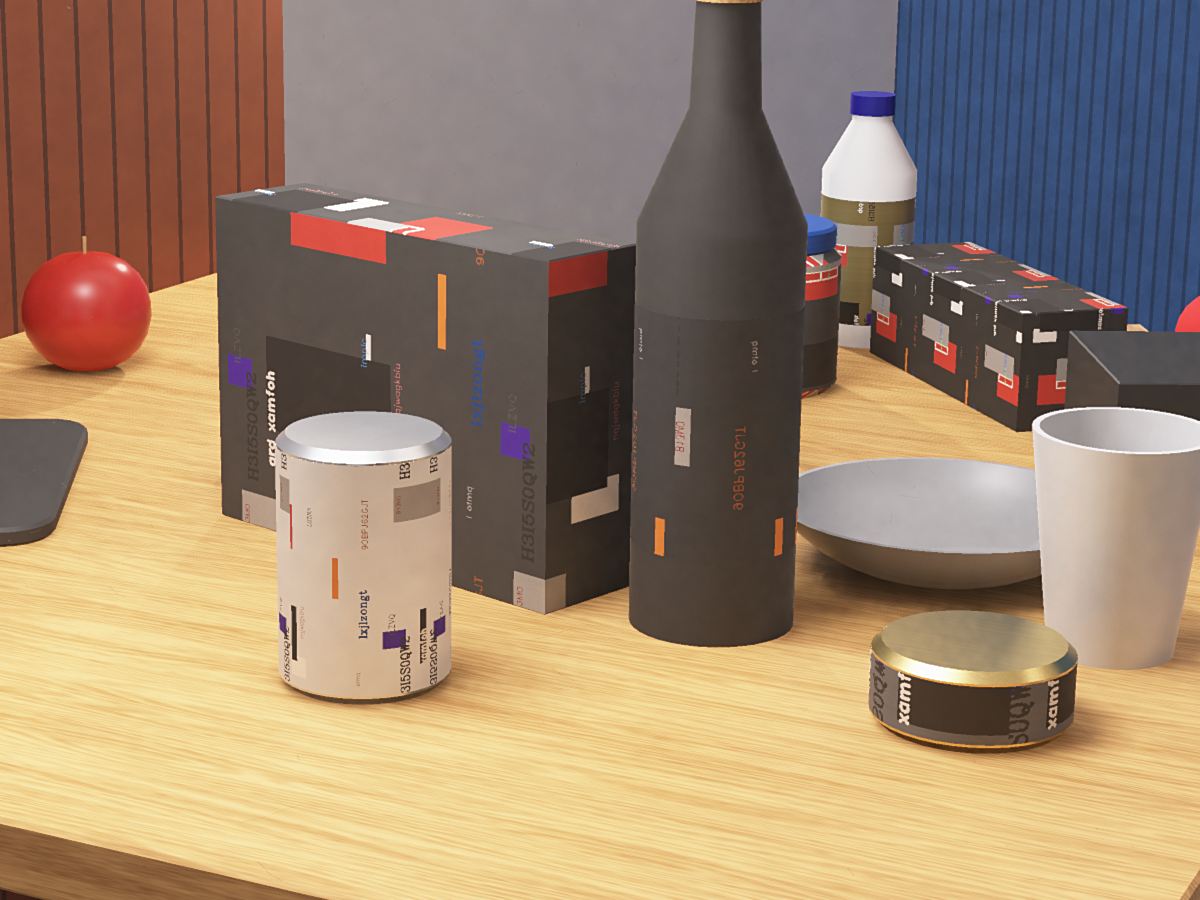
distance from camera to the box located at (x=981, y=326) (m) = 1.6
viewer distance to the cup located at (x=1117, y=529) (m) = 1.2
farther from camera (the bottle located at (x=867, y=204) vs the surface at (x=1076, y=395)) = bottle located at (x=867, y=204)
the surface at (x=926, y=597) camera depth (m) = 1.3
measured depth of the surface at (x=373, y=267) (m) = 1.3
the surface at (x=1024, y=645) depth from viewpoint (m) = 1.1
